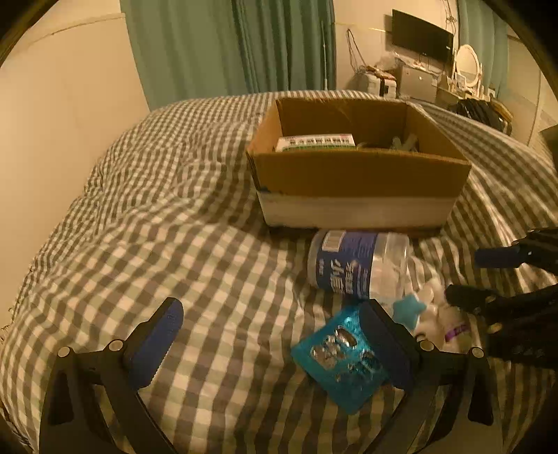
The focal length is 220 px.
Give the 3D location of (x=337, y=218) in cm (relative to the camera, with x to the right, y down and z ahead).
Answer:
(6.4, -1.8, 20.5)

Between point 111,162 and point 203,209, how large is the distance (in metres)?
0.358

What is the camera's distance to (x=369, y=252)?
0.162m

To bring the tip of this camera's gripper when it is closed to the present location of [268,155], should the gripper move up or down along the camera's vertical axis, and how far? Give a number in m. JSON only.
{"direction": "up", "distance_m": 0.100}

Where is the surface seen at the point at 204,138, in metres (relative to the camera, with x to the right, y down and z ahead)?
(-0.136, -0.198, 0.383)

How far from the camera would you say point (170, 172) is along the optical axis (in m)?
0.338

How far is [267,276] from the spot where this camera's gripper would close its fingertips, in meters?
0.068

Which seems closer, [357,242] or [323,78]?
[357,242]

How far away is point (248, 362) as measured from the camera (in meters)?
0.135

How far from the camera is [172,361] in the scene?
0.108m

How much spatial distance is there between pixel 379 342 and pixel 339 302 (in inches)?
4.41

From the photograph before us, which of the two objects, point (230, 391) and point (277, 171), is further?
point (277, 171)

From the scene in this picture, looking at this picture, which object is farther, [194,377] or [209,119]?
[209,119]

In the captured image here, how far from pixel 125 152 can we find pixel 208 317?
1.469 feet

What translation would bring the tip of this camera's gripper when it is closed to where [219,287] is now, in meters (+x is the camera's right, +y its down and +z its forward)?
(-0.044, 0.008, 0.044)

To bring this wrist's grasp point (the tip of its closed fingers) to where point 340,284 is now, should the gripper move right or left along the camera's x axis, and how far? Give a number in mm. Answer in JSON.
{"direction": "right", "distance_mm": 59}

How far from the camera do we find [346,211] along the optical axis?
0.195 meters

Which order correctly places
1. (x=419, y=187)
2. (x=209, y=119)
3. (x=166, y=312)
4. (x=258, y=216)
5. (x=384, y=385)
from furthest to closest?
(x=209, y=119)
(x=258, y=216)
(x=419, y=187)
(x=384, y=385)
(x=166, y=312)

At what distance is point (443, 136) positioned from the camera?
16.4 cm

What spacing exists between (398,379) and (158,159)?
0.456 m

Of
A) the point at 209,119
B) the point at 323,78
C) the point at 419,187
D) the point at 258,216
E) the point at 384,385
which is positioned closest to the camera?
the point at 384,385

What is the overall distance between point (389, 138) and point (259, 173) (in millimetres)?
247

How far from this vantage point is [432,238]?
0.622 ft

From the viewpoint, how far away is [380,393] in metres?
0.111

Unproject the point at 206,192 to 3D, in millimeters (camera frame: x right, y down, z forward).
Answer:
(-87, -59, 273)

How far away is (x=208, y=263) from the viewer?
185mm

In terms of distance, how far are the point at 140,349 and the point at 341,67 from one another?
2409mm
